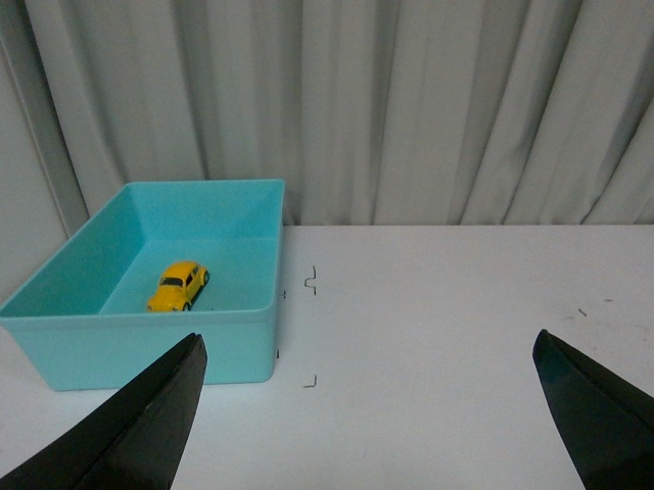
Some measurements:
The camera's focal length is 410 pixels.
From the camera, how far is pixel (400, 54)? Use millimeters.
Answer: 517 millimeters.
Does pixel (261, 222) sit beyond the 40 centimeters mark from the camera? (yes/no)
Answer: Yes.
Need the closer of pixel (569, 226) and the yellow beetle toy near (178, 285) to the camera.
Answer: The yellow beetle toy near (178, 285).
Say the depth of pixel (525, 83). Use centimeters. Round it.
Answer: 55 centimeters.
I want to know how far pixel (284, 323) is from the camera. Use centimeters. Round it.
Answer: 49 centimeters.
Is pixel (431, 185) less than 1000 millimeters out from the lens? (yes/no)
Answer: Yes.
